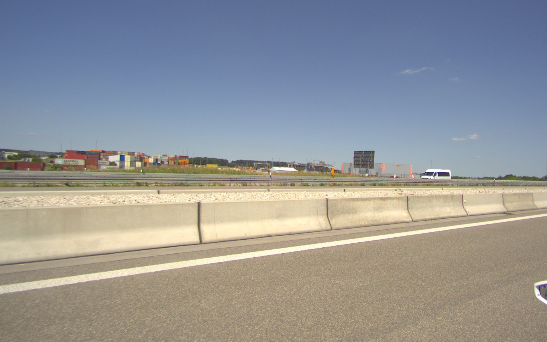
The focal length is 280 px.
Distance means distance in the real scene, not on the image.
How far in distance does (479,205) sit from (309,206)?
29.6ft

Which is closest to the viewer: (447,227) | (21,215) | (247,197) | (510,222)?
(21,215)

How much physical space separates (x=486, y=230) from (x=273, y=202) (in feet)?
19.5

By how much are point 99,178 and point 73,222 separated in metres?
18.4

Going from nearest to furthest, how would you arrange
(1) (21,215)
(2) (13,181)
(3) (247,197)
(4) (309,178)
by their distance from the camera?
(1) (21,215)
(3) (247,197)
(2) (13,181)
(4) (309,178)

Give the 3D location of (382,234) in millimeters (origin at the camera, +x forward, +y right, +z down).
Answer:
(6867, 2622, 1432)

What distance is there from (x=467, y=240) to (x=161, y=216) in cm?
678

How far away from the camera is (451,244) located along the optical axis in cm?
613

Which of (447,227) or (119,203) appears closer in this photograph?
(119,203)

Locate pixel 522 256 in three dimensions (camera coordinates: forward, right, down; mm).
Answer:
(5269, 4634, 1498)

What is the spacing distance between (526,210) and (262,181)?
69.6ft

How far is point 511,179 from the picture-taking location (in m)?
57.8

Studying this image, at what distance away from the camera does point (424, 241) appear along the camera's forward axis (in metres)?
6.29

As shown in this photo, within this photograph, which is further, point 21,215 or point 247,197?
point 247,197

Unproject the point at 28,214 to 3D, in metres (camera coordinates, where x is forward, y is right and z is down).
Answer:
(4.49, -3.97, 0.63)

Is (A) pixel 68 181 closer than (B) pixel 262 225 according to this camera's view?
No

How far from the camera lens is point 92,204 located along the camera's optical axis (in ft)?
16.2

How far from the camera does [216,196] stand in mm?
7163

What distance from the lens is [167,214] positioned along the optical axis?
5.55 m

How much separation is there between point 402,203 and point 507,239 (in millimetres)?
2983

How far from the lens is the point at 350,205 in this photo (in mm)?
8159

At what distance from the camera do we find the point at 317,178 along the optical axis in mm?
31054

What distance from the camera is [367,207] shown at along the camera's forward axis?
8.53m
